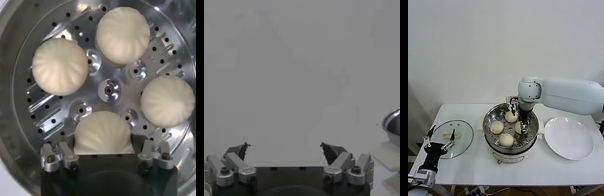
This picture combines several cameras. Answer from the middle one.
Depth reading at the surface at (x=347, y=18)? Measure in metres.
=> approx. 0.644 metres
Distance of the surface at (x=260, y=51) from the lens? Measure in metres.
=> approx. 0.622 metres
Check whether the distance from the camera to the surface at (x=391, y=56) is below 2 metres. Write 1 for yes and 0 for no.
=> 1
What's the camera depth reading for the surface at (x=391, y=181)? Measure in metres.
=> approx. 0.352 metres
Find the real distance, not the image one, between the surface at (x=391, y=56) and the surface at (x=289, y=32). Measure in metres.
=> approx. 0.334 metres
Given 0.43 metres, is the surface at (x=205, y=80) nearer the camera than that? Write 1 for yes and 0 for no.
=> 0
the depth at the surface at (x=289, y=32)? Measure in metres.
=> approx. 0.628 metres
How far from the camera would you say the surface at (x=280, y=63) is? Measure in metres.
=> approx. 0.634 metres
